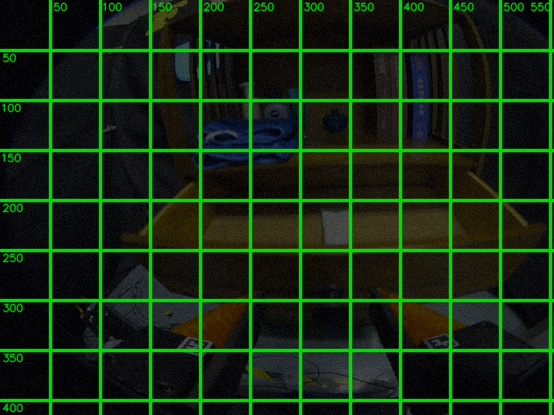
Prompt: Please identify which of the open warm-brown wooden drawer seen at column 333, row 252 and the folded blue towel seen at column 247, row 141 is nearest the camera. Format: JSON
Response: {"answer": "open warm-brown wooden drawer"}

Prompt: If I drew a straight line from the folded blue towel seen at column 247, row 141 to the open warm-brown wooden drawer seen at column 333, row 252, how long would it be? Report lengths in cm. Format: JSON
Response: {"answer_cm": 26.9}

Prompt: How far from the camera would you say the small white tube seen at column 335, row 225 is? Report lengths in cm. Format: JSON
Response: {"answer_cm": 35.3}

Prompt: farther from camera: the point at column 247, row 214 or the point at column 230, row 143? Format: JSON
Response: {"answer": "point at column 247, row 214"}

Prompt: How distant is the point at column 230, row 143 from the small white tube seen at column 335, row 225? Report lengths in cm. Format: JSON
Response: {"answer_cm": 24.1}

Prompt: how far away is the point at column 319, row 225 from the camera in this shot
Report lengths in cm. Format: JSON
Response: {"answer_cm": 36.3}

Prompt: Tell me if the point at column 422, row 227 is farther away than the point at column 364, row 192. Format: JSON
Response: {"answer": false}

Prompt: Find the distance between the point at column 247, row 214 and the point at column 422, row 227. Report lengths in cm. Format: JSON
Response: {"answer_cm": 33.2}

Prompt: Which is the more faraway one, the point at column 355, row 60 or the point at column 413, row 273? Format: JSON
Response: {"answer": "point at column 355, row 60"}

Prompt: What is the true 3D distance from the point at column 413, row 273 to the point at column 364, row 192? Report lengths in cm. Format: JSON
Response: {"answer_cm": 31.6}

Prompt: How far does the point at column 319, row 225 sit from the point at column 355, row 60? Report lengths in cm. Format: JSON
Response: {"answer_cm": 55.0}

